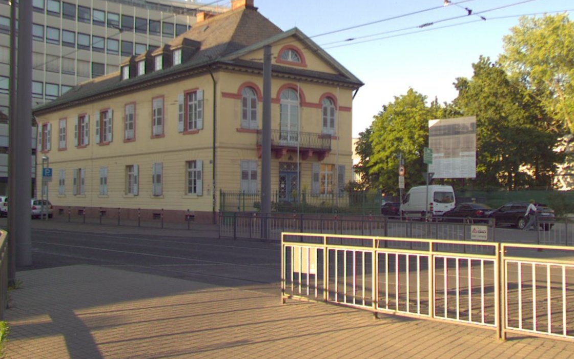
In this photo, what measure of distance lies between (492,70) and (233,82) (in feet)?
124

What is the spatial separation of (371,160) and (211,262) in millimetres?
67457

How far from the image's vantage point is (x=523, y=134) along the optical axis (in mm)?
53281

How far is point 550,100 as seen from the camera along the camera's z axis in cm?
5561

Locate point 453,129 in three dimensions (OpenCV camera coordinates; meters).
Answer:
(17.06, -4.95, 52.56)

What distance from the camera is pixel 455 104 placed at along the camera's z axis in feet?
200

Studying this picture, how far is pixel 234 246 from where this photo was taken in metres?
15.9

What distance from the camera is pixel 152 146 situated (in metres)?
33.2

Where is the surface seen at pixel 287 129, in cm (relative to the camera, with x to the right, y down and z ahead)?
(0, -298, 3138)

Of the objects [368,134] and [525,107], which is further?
[368,134]

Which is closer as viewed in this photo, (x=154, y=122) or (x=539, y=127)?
(x=154, y=122)

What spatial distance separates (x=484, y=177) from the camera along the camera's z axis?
58.3 m

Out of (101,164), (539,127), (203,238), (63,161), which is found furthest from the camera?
(539,127)

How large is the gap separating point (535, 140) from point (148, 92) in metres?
39.8

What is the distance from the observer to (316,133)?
32.1 m

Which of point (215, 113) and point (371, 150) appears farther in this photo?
point (371, 150)

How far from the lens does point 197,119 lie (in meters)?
30.0

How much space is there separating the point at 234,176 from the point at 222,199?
1.52m

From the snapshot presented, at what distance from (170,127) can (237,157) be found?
5.49 metres

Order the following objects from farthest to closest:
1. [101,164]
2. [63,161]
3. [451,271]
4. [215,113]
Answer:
[63,161]
[101,164]
[215,113]
[451,271]

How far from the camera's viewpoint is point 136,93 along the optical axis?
114ft

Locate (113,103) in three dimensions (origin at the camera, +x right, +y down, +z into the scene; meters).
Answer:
(-12.53, -5.28, 36.79)

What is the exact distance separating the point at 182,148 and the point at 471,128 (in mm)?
32334
